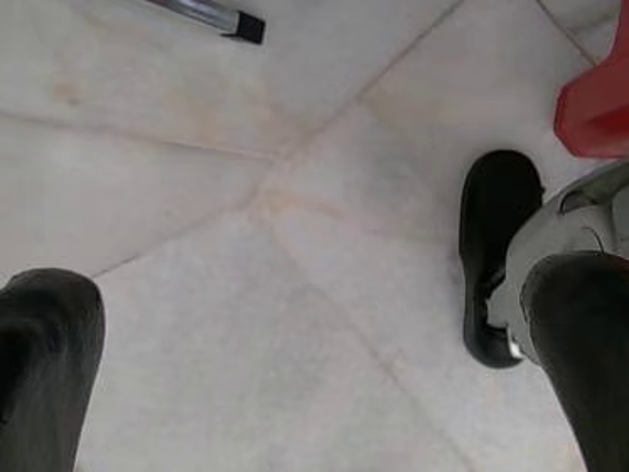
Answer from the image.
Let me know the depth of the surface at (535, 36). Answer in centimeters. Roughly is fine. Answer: 62 centimeters or so.
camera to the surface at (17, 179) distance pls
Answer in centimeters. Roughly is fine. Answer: 66 centimeters, roughly.
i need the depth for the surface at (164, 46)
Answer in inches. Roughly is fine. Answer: Close to 25 inches.
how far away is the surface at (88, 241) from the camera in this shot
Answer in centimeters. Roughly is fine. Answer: The depth is 66 centimeters.
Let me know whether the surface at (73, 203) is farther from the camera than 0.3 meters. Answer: yes
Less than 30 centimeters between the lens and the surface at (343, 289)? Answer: no
